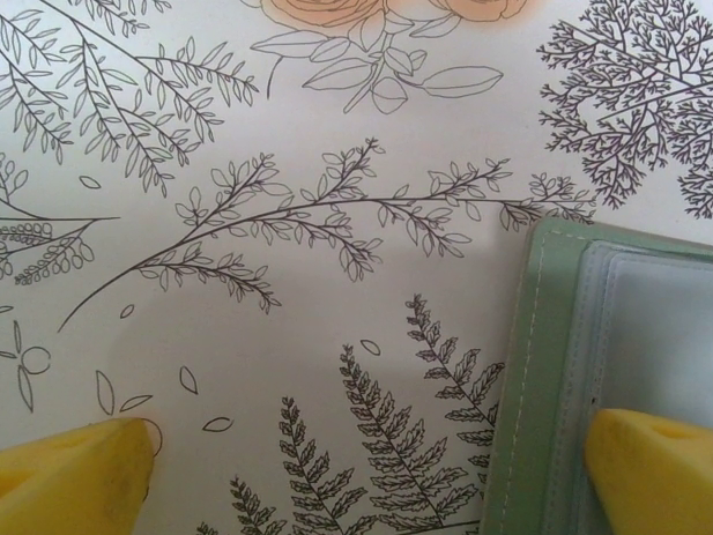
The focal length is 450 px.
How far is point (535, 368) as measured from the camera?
0.10m

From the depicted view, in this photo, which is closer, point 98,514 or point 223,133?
point 98,514

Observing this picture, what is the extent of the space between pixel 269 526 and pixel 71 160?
0.328ft

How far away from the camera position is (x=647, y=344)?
95mm

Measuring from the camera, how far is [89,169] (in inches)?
4.43

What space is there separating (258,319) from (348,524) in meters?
0.05

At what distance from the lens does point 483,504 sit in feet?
0.32

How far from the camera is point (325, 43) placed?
11.6 cm

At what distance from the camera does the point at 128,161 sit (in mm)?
113

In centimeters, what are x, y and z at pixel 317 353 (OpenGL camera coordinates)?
(-0.9, -2.0, -10.4)

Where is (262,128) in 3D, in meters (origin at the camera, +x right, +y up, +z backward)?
(-0.023, 0.035, -0.113)

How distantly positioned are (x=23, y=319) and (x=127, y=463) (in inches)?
1.90

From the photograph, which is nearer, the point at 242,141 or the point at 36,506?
the point at 36,506

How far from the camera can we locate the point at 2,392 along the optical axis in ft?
0.34

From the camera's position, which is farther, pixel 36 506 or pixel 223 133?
pixel 223 133

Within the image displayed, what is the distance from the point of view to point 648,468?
0.07 meters

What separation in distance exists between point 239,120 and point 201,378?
0.06 meters

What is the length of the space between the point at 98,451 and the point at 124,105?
83 millimetres

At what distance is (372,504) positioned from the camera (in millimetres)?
99

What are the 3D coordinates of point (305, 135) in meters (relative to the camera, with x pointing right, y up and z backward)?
(-0.013, 0.033, -0.112)

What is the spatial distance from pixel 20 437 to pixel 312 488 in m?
0.07
